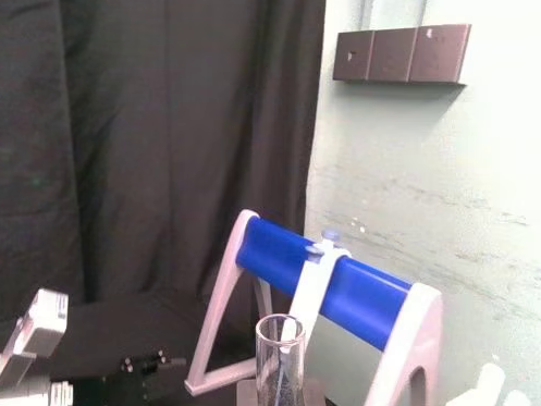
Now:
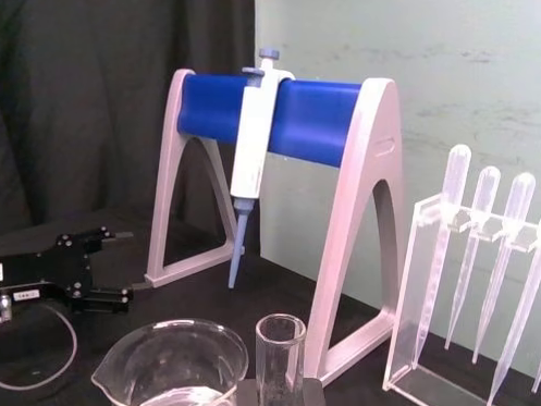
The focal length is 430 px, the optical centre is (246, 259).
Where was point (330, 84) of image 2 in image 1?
[382, 274]
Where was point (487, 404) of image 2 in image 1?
out of view
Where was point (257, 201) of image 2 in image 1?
hidden
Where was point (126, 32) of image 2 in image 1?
[197, 144]
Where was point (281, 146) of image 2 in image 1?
[332, 313]
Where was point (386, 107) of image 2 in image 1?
[431, 312]
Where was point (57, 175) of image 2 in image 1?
[114, 260]
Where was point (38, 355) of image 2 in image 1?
out of view
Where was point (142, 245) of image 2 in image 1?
[183, 342]
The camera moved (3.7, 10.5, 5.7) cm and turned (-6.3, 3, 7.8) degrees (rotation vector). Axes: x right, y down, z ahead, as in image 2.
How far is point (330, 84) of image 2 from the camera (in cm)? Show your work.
Same point in image 1: (382, 274)
Lens distortion: small
With the camera's turn undone = (382, 274) rotated by (6.3, -3, -7.8) degrees = (356, 210)
Parallax in y = 210 - 84 = 126 px
Pixels from centre = 210 - 259 = -49 px
Depth = (focal length * move down - pixels from centre * move ahead) / parallax = (430 * 10.5 - (-49) * 5.7) / 126 = (4515 - (-279.3)) / 126 = 4794.3 / 126 = 38.1 cm
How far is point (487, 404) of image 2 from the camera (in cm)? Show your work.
Same point in image 1: out of view, so can't triangulate
Depth ≈ 37.6 cm
